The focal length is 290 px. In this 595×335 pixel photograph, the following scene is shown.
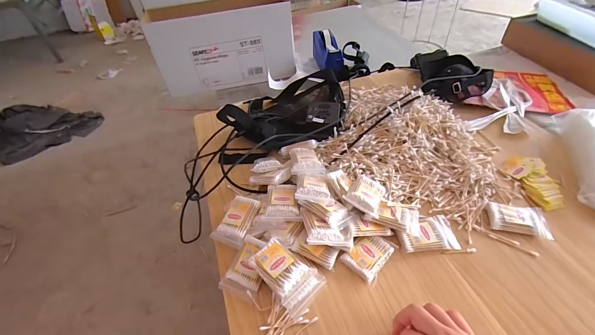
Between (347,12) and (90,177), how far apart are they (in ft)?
4.472

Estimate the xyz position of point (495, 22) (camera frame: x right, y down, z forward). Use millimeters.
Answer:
(1288, -942, 1883)

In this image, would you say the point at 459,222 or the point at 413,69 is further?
the point at 413,69

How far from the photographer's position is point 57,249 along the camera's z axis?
1146 millimetres

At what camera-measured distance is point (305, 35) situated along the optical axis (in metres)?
1.213

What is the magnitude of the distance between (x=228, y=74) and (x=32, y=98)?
64.87 inches

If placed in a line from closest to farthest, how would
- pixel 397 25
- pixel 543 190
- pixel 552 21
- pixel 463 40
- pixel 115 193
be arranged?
1. pixel 543 190
2. pixel 552 21
3. pixel 115 193
4. pixel 463 40
5. pixel 397 25

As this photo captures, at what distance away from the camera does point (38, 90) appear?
183.9cm

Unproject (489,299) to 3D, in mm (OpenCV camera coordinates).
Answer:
(287, 197, 433)

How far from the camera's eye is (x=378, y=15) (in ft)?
7.126

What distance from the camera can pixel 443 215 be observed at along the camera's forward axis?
52.6 centimetres

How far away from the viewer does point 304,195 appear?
0.480 m

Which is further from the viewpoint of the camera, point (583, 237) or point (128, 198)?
point (128, 198)

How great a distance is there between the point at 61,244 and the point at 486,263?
4.717 feet

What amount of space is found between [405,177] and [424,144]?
8.5 cm

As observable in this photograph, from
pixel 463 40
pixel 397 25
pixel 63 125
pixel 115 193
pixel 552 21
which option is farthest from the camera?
pixel 397 25

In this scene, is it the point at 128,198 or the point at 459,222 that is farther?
the point at 128,198

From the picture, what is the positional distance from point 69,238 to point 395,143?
1315 mm

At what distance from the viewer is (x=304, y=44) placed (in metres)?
1.159

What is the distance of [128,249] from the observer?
112.3 cm

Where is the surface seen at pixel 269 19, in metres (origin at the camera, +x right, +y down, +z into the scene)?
(-0.081, -0.432, 0.846)

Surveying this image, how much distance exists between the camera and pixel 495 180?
1.841 feet

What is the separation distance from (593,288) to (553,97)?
0.519 meters
